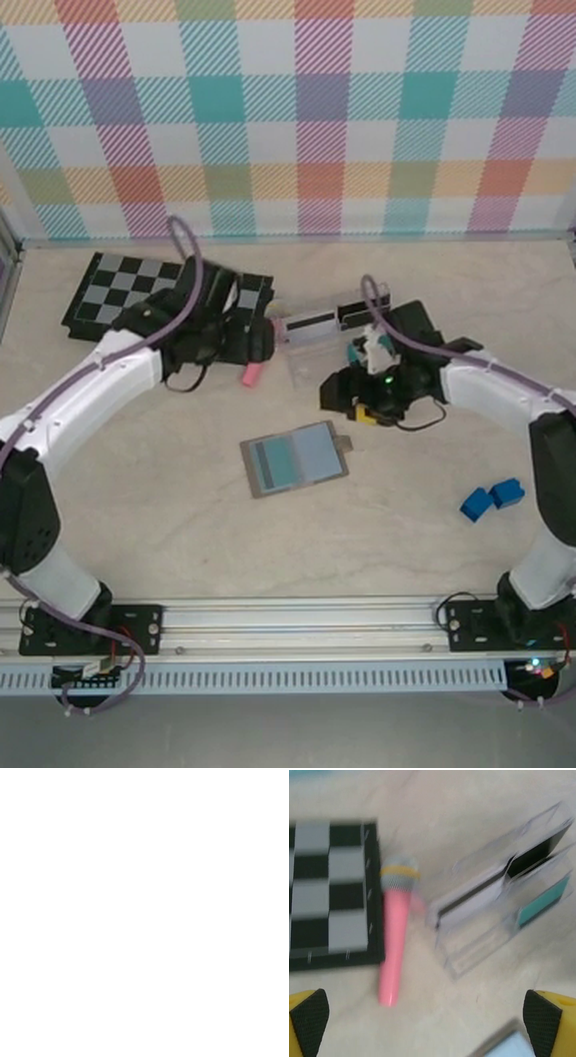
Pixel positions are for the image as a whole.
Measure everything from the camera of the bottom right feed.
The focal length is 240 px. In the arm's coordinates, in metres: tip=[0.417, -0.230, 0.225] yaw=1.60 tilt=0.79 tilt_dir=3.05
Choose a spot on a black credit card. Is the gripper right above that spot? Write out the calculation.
Black credit card: pixel (537, 854)
Where the gripper would land: (405, 997)
Offset right in the picture ≈ 0.145 m
Offset up in the picture ≈ 0.153 m
Picture right, in the arm's axes = (cos(yaw), sin(yaw)) = (cos(1.60), sin(1.60)) = (-0.029, 1.000)
Picture up, in the arm's axes = (-sin(yaw), cos(yaw)) = (-1.000, -0.029)
Move = offset right * picture right + offset up * picture up = 0.145 * (-0.029, 1.000) + 0.153 * (-1.000, -0.029) = (-0.157, 0.141) m
New position = tip + move = (0.417, -0.230) + (-0.157, 0.141) = (0.260, -0.089) m
Length of the move = sqrt((-0.157)^2 + 0.141^2) = 0.211 m
Lined up (within 0.02 m)? 0.211 >= 0.02, so no
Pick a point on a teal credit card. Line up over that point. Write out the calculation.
Teal credit card: pixel (544, 904)
Where the gripper would land: (405, 997)
Offset right in the picture ≈ 0.175 m
Offset up in the picture ≈ 0.111 m
Picture right, in the arm's axes = (cos(yaw), sin(yaw)) = (cos(1.60), sin(1.60)) = (-0.029, 1.000)
Picture up, in the arm's axes = (-sin(yaw), cos(yaw)) = (-1.000, -0.029)
Move = offset right * picture right + offset up * picture up = 0.175 * (-0.029, 1.000) + 0.111 * (-1.000, -0.029) = (-0.116, 0.172) m
New position = tip + move = (0.417, -0.230) + (-0.116, 0.172) = (0.301, -0.058) m
Length of the move = sqrt((-0.116)^2 + 0.172^2) = 0.207 m
Lined up to begin with (within 0.02 m)? 0.207 >= 0.02, so no
